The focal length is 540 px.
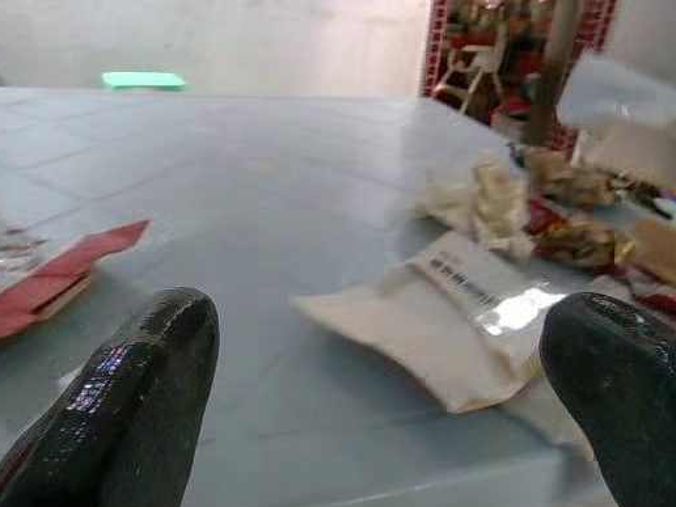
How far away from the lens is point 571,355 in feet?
0.299

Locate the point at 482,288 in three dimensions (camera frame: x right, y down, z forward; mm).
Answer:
(92, 23, 335)

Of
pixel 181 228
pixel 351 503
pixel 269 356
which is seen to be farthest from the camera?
pixel 181 228

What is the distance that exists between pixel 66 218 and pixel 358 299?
0.238 m

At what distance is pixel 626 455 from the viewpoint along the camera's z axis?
0.077 meters

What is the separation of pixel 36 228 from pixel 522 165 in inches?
19.11

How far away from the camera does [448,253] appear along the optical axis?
36.1 cm

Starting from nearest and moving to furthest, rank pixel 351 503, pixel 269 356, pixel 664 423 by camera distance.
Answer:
pixel 664 423 → pixel 351 503 → pixel 269 356

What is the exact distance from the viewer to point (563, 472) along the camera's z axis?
22.5 cm

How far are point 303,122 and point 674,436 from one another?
2.548ft

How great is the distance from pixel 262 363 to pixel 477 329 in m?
0.121

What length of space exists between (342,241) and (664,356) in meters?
0.334

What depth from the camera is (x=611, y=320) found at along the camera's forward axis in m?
0.084

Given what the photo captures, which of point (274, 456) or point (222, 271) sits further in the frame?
point (222, 271)

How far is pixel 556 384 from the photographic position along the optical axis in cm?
9.9

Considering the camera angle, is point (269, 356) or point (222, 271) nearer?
point (269, 356)

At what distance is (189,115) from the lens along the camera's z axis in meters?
0.804

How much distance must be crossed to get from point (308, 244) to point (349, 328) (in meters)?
0.126

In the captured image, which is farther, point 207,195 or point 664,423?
point 207,195

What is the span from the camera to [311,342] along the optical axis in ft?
0.920

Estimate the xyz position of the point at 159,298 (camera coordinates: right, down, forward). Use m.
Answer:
(-0.031, 0.008, 0.092)

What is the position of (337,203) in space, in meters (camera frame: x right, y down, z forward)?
(-0.001, -0.043, 0.475)

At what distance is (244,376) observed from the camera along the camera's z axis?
9.97 inches
